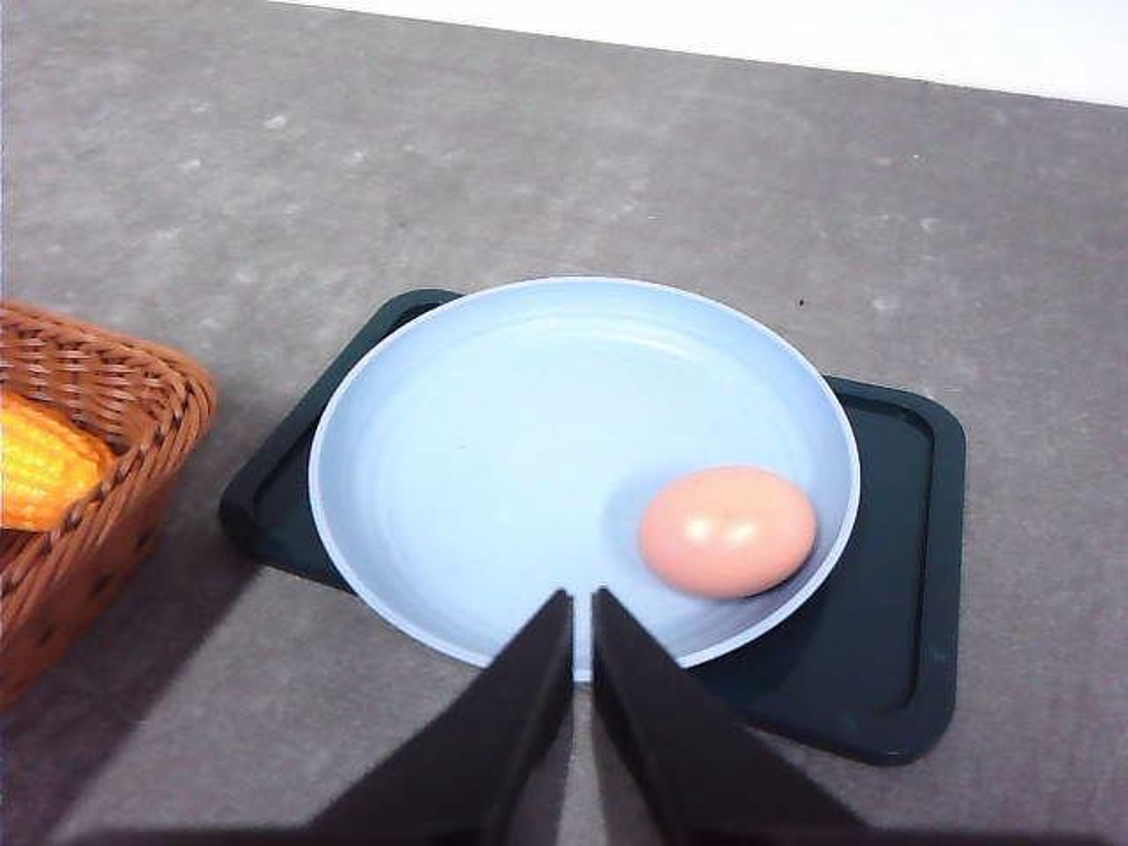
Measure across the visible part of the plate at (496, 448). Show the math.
Actual size: about 19.1 cm
Opposite edges: (314, 514), (853, 439)
Size in pixels = sqrt((853 - 314)^2 + (514 - 439)^2) = 544 px
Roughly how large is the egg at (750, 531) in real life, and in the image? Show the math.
Actual size: about 5.7 cm
Opposite edges: (638, 531), (815, 531)
Size in pixels = 815 - 638 = 177 px
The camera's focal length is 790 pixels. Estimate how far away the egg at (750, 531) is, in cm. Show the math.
Distance = focal length * actual size / size in pixels = 790 * 5.7 / 177 = 25.4 cm
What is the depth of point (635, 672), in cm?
9.4
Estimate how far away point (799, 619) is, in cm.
27.2
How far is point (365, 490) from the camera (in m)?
0.296
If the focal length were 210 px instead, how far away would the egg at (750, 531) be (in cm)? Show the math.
Distance = focal length * actual size / size in pixels = 210 * 5.7 / 177 = 6.8 cm
